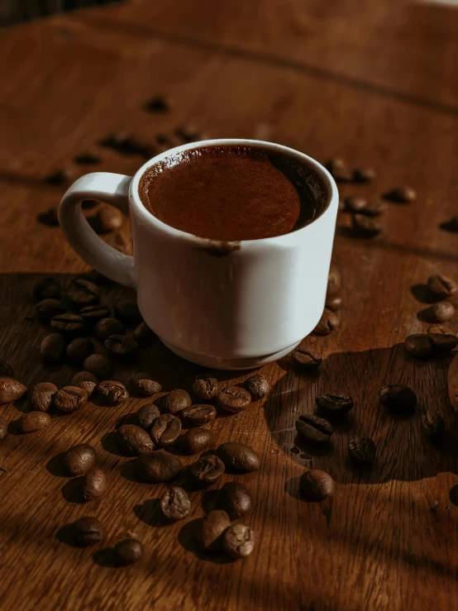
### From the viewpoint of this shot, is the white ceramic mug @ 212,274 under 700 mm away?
Yes

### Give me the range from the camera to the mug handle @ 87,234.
33.9 cm, roughly.

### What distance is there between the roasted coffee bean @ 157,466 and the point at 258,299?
My estimate is 5.4 cm.

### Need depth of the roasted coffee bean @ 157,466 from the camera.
That's 29.8 cm.

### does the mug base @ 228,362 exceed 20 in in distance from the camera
No

